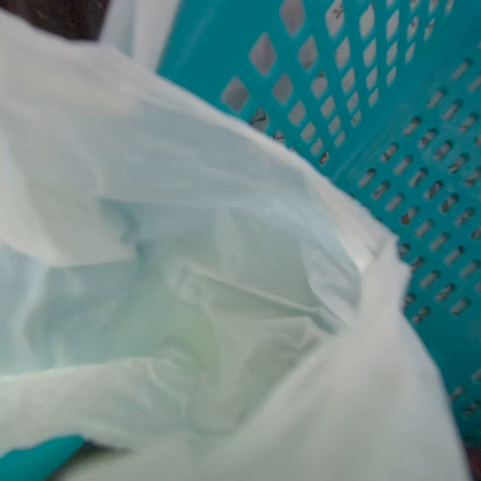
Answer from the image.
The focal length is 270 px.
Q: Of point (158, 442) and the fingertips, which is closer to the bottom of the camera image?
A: Point (158, 442) is nearer the bottom of the camera image than the fingertips.
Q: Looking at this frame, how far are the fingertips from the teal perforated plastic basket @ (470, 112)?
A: Distance is 0.146m.
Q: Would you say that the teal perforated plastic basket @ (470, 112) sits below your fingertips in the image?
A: No.
